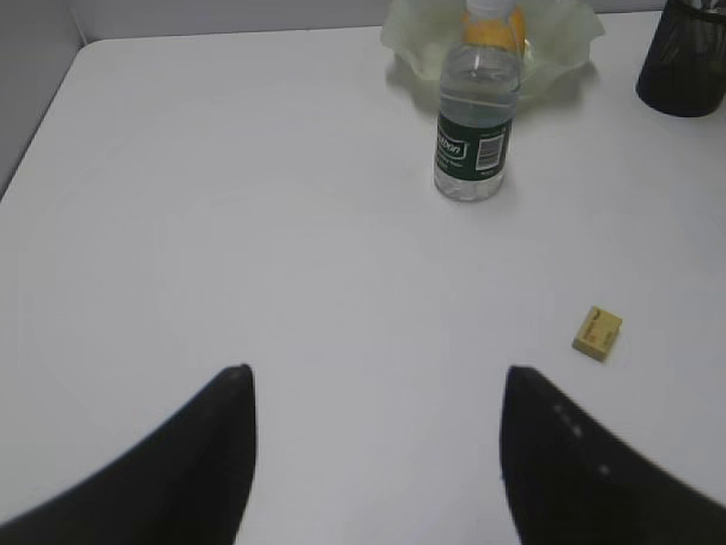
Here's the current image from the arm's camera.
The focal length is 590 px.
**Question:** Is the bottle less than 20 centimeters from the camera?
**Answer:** No

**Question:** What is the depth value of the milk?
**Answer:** Not found

